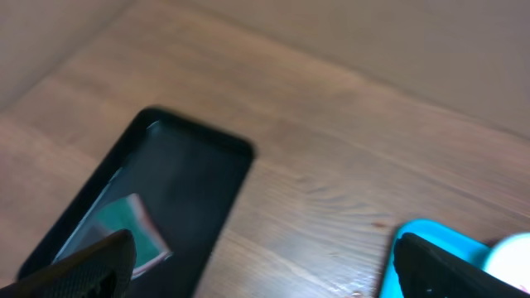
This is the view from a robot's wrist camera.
By how much, and which way, is the light blue plate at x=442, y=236 off to the side of the gripper?
=> I need to move sideways to line up with the light blue plate, and the move is 24.9 centimetres right.
Please estimate how far the light blue plate lies ahead of the gripper tips along its pointing axis.
=> The fingertips would draw level with the light blue plate after a forward move of 21.4 centimetres.
